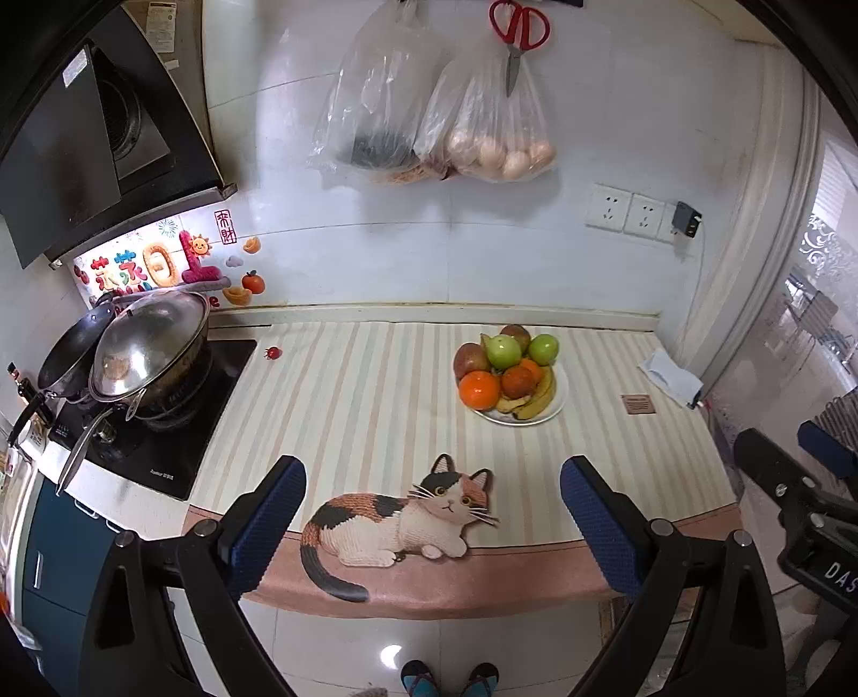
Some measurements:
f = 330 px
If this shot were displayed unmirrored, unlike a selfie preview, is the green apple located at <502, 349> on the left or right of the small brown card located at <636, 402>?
left
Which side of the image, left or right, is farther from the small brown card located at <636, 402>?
left
